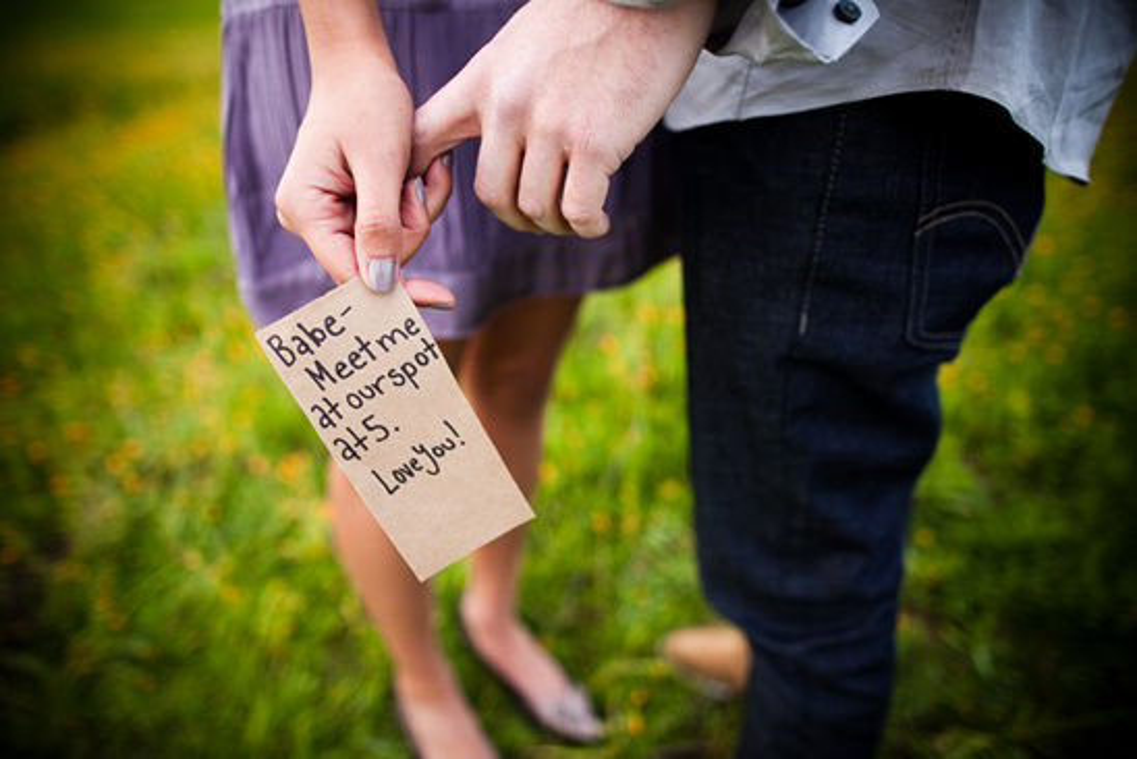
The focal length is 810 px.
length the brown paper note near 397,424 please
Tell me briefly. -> I'd say 16.0 centimeters.
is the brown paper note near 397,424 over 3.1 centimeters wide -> Yes.
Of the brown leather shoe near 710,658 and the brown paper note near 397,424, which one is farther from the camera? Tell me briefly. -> Probably the brown leather shoe.
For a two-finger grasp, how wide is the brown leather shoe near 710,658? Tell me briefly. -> Around 9.7 centimeters, I'd say.
